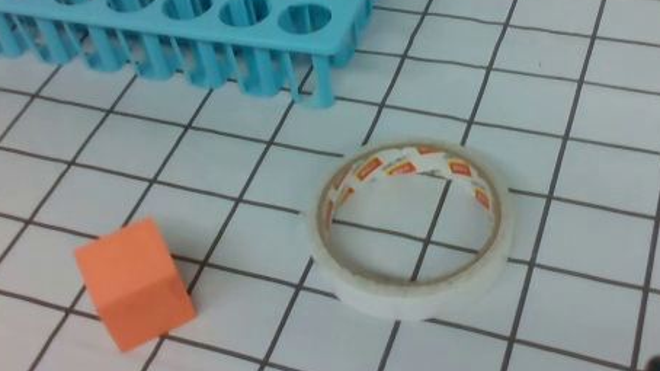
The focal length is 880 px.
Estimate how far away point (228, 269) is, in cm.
40.9
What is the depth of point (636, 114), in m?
0.45
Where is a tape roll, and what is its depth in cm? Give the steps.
Position in the image: (381, 296)
Edges: (307, 230), (512, 230)
Size in pixels = 512 - 307 = 205 px
Actual size: about 9.2 cm
Distance = focal length * actual size / size in pixels = 880 * 9.2 / 205 = 39.5 cm
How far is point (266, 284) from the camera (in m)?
0.40
